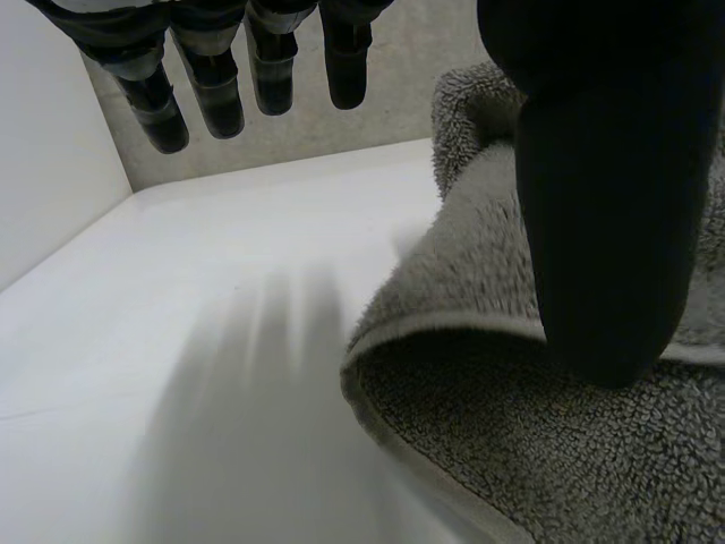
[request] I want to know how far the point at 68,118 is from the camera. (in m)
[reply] ~0.53 metres.
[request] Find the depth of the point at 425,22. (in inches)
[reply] ~25 inches.
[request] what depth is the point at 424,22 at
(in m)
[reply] ~0.63 metres.
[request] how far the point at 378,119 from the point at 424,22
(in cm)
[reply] ~15 centimetres.
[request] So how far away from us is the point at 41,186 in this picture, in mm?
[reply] ~461 millimetres.
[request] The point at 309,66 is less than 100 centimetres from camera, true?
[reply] Yes.
